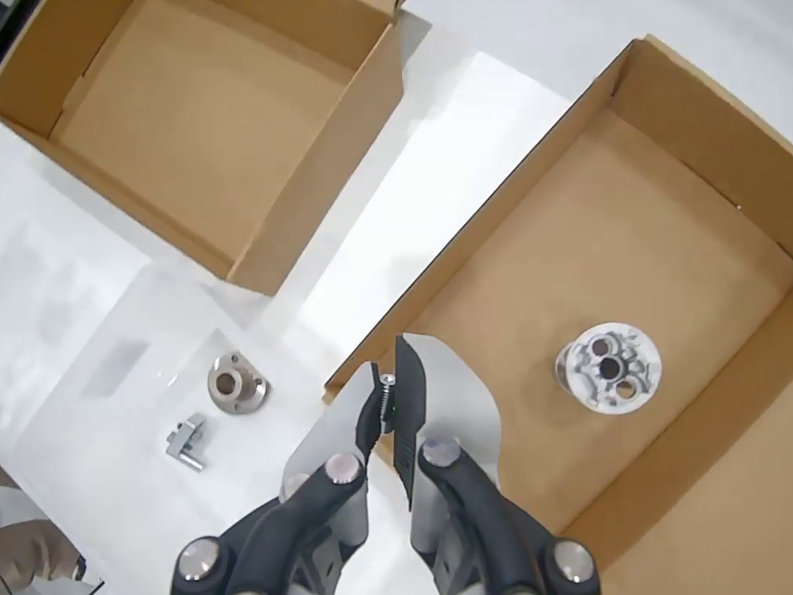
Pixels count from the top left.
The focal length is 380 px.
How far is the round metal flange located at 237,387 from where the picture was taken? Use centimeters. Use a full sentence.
The camera is separated from the round metal flange located at 237,387 by 32.1cm.
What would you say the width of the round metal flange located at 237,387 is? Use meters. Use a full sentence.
The span of the round metal flange located at 237,387 from edge to edge is 0.057m.
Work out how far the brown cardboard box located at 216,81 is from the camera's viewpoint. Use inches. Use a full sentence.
From the lens, the brown cardboard box located at 216,81 is about 13.4in away.
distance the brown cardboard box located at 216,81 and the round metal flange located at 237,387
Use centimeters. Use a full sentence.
The Euclidean distance from the brown cardboard box located at 216,81 to the round metal flange located at 237,387 measures 28.7cm.
